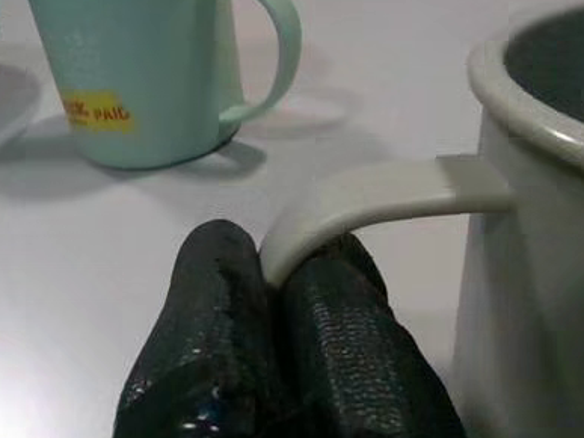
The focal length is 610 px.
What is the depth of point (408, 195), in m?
0.084
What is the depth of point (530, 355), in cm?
8.7
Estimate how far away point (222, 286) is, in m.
0.073
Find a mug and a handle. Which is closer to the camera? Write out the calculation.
Mug: at (130, 2), depth: about 19.8 cm
Handle: at (364, 195), depth: about 8.3 cm
Comparison: 8.3 < 19.8
Closer to the camera: handle
